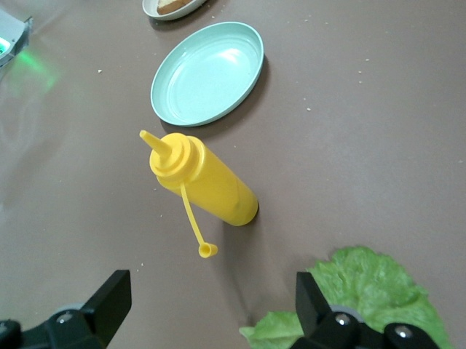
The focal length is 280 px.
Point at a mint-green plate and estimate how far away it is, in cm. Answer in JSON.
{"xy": [209, 73], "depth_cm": 45.9}
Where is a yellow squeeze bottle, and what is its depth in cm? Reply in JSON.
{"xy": [183, 163], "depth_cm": 21.2}
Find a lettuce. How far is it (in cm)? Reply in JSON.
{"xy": [362, 280], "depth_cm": 25.4}
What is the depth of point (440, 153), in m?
0.276
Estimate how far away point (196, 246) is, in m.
0.347
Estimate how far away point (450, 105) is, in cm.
29.0
